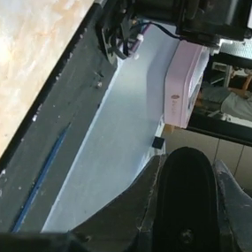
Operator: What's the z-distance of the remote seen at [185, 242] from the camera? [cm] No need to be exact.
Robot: I'd say 9 cm.
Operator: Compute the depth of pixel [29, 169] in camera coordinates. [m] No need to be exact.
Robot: 0.37 m, roughly.
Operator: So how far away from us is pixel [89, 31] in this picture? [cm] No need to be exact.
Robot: Depth: 41 cm.
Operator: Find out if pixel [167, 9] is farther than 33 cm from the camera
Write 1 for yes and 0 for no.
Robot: 1
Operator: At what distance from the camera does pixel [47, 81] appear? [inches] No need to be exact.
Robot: Around 14 in.
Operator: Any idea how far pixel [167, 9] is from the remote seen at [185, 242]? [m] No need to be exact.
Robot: It comes to 0.40 m.
